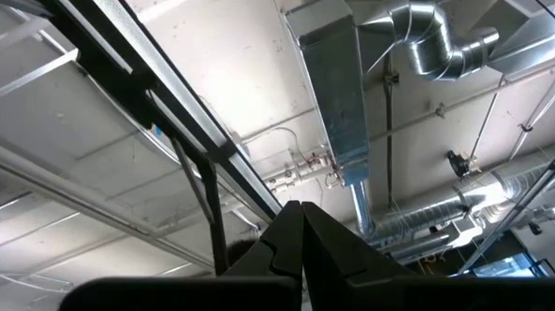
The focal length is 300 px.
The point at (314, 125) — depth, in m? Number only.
2.812
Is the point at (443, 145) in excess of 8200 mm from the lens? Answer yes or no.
no
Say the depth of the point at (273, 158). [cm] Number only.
300.2
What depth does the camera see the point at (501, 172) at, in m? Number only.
3.918
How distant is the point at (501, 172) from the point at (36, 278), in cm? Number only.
580.0
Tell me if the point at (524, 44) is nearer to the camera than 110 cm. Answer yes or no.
no
